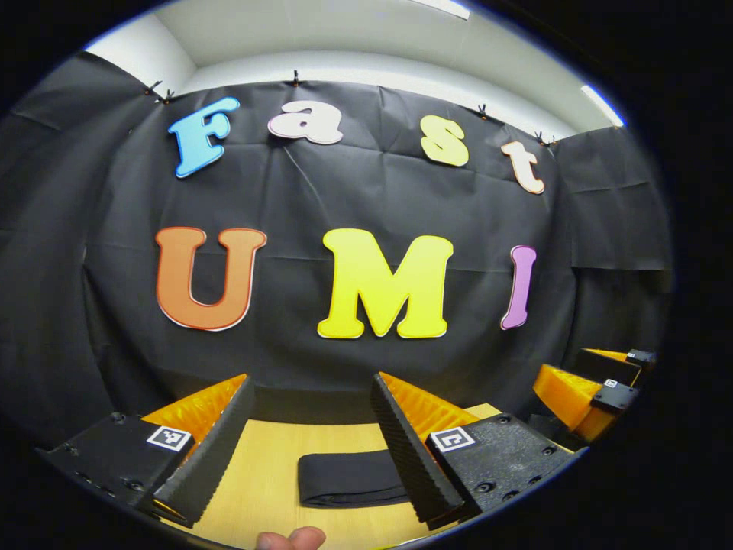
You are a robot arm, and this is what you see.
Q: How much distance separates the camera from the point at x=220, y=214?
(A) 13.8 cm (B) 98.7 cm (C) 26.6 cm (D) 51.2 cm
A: D
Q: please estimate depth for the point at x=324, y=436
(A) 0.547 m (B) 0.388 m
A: A
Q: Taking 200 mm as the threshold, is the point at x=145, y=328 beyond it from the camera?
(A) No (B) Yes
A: B
